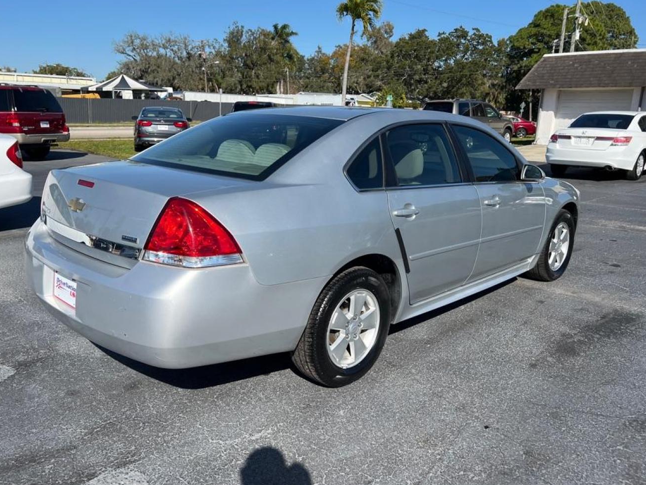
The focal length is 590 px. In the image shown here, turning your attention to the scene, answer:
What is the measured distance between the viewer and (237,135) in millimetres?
3851

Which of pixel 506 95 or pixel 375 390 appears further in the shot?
pixel 506 95

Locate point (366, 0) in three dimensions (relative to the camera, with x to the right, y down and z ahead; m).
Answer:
(1.77, -9.84, 24.26)

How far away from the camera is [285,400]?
10.8 feet

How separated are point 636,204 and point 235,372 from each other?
9553 mm

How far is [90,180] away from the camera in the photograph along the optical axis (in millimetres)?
3176

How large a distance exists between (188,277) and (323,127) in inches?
55.3

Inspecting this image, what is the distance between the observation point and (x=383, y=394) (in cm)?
341

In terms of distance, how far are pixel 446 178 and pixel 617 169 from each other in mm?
10927

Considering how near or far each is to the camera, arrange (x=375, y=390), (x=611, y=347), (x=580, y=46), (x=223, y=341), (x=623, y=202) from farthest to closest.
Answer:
1. (x=580, y=46)
2. (x=623, y=202)
3. (x=611, y=347)
4. (x=375, y=390)
5. (x=223, y=341)

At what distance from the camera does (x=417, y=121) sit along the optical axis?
13.2 ft

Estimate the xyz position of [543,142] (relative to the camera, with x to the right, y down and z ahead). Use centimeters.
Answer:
(946, -431, 2561)

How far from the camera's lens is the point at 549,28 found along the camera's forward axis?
60.5 m

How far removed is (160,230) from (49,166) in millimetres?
12761

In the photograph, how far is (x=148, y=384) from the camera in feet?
11.2

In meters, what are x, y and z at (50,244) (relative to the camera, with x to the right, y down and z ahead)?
(-1.57, 0.01, 3.39)

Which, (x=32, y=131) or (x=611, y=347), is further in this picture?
(x=32, y=131)

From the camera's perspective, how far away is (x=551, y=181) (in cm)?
545

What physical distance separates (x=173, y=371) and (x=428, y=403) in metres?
1.53

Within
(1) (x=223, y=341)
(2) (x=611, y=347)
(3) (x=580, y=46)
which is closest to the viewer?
(1) (x=223, y=341)

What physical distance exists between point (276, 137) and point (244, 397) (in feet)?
5.10

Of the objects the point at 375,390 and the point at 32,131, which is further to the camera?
the point at 32,131

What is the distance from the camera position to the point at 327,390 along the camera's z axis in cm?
343
